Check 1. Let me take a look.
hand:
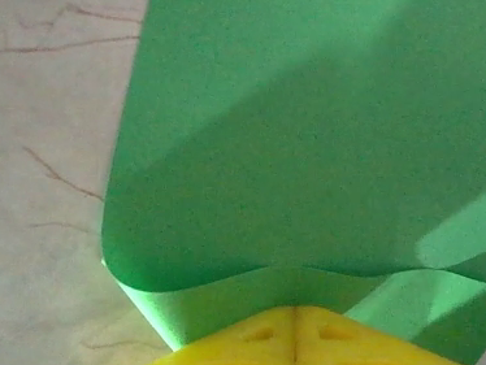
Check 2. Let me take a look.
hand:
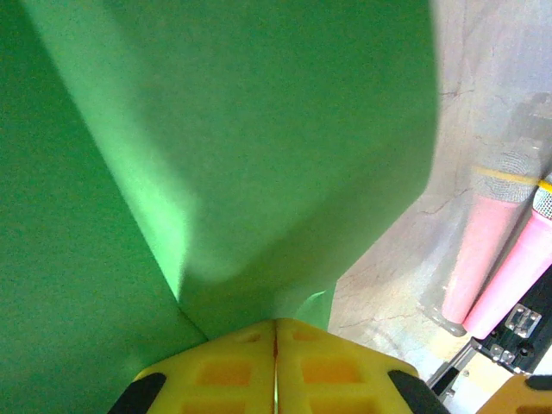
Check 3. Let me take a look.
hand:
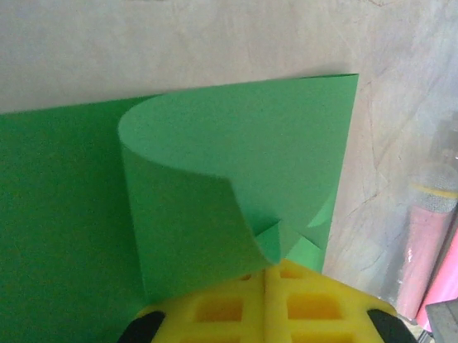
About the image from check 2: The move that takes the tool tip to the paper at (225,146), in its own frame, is 8 mm to the left, 57 mm up and 13 mm back.
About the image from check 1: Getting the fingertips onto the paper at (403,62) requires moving 18 mm to the right, 47 mm up and 14 mm forward.
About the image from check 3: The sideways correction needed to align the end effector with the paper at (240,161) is 5 mm to the left.
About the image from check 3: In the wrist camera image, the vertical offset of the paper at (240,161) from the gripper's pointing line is 39 mm up.
